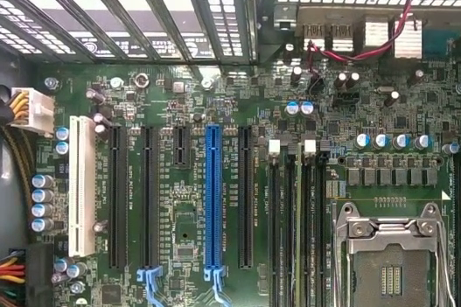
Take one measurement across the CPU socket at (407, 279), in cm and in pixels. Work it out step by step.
True span ~ 7.8 cm
Opposite edges: (332, 278), (449, 280)
Apparent span = sqrt((449 - 332)**2 + (280 - 278)**2) = 117 px
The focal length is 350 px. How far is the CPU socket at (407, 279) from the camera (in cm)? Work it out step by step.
Distance from the camera = focal length * true span / apparent span = 350 * 7.8 / 117 = 23.3 cm
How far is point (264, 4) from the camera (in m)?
0.193
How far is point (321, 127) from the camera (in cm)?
23.0
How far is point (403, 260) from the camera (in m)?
0.227
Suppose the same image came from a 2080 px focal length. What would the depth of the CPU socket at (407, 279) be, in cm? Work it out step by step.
Distance from the camera = focal length * true span / apparent span = 2080 * 7.8 / 117 = 138.7 cm
